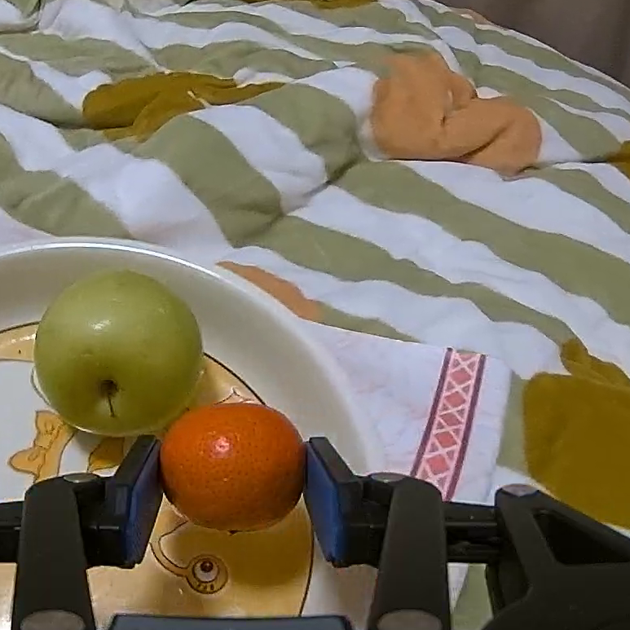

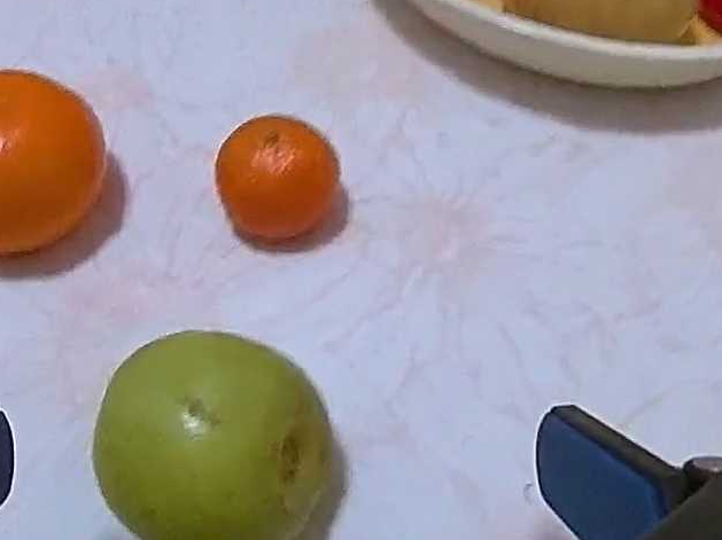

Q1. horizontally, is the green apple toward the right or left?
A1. left

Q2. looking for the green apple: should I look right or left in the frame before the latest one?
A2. left

